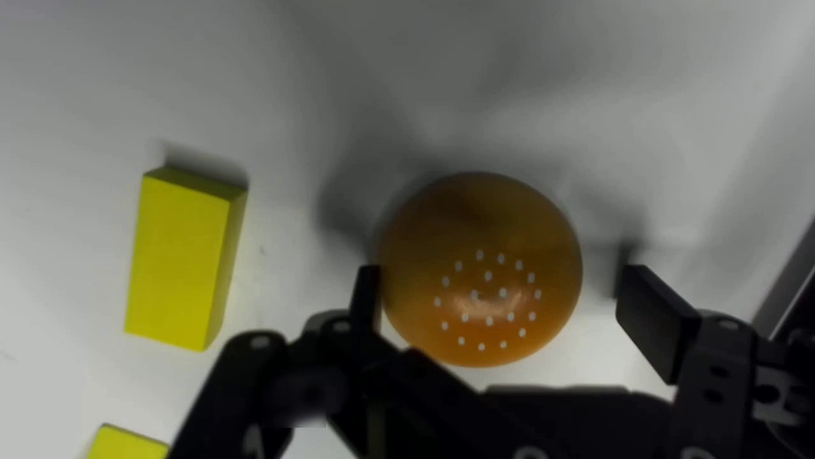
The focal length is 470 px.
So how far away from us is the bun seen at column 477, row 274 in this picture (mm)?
140 mm
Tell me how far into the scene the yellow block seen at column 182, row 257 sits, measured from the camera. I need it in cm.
14.8 cm
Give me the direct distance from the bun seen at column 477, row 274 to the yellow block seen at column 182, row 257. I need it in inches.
3.6 in
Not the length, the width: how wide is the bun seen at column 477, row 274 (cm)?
6.4 cm
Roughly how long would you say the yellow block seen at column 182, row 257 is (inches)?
2.4 in
